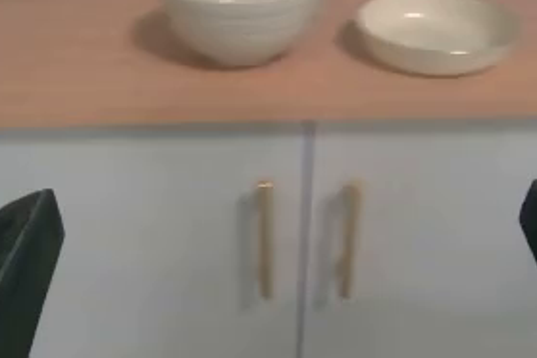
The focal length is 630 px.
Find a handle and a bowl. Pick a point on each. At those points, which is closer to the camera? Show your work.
Handle: at (355, 185), depth ≈ 56.4 cm
Bowl: at (247, 22), depth ≈ 48.4 cm
Depths: 48.4 < 56.4
Closer: bowl
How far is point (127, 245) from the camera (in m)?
0.616
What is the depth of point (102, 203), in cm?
57.8
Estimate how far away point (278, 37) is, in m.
0.501
